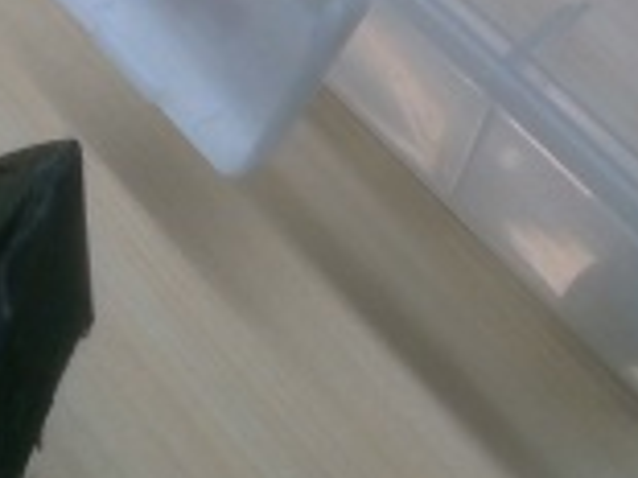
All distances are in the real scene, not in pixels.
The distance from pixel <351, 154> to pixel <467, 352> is 6 centimetres.
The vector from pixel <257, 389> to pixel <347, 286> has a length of 3 centimetres.
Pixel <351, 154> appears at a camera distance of 23 centimetres.
